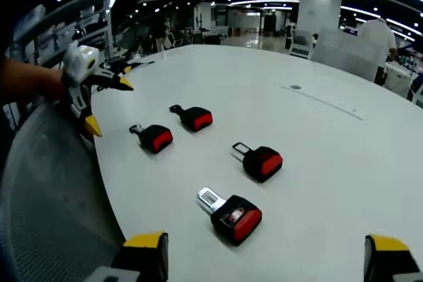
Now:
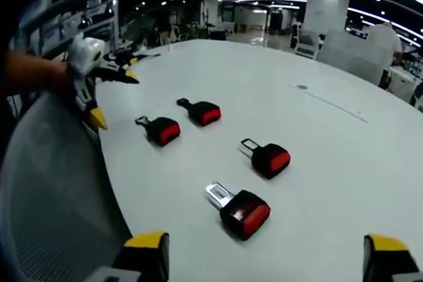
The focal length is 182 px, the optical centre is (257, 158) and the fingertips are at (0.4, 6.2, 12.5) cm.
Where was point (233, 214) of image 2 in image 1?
[223, 220]
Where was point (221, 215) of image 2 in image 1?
[212, 221]
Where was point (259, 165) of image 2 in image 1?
[250, 168]
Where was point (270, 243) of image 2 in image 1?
[264, 247]
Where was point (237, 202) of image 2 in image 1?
[227, 208]
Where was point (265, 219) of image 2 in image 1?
[257, 224]
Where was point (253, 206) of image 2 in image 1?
[244, 211]
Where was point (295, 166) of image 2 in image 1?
[288, 168]
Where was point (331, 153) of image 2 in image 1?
[326, 153]
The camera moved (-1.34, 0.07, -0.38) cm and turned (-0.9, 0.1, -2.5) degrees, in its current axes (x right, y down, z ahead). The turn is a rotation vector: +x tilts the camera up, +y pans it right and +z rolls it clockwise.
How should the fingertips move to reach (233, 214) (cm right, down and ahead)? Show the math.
Match in image 1: (223, 220)
Lens distortion: too large to triangulate
Depth by eye: about 19.6 cm
Right of the camera: about -2.6 cm
Down from the camera: about 6.3 cm
Offset = (right, down, depth) - fingertips = (-2.6, 6.3, 19.6) - (0.4, 6.2, 12.5) = (-3.0, 0.1, 7.1) cm
Between the fingers? no
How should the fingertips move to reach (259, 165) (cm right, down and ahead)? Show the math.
Match in image 1: (250, 168)
Lens distortion: too large to triangulate
Depth by eye: about 27.6 cm
Right of the camera: about 0.3 cm
Down from the camera: about 0.9 cm
Offset = (right, down, depth) - fingertips = (0.3, 0.9, 27.6) - (0.4, 6.2, 12.5) = (-0.1, -5.3, 15.1) cm
Between the fingers? no
